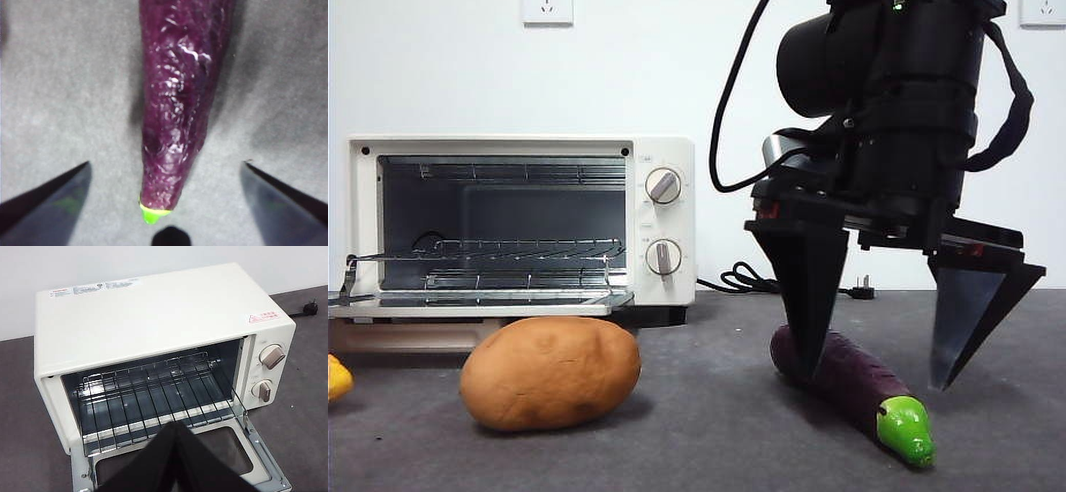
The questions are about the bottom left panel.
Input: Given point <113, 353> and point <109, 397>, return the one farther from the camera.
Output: Point <109, 397>
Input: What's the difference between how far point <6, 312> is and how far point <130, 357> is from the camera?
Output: 33.9 cm
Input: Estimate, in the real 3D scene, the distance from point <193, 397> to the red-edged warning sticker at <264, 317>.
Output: 20.5 cm
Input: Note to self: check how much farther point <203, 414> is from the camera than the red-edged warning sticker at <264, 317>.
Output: 8.3 cm
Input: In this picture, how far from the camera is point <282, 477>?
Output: 45.9 cm
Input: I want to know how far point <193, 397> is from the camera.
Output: 59.8 cm
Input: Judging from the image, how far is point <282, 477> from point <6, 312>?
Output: 66.0 cm
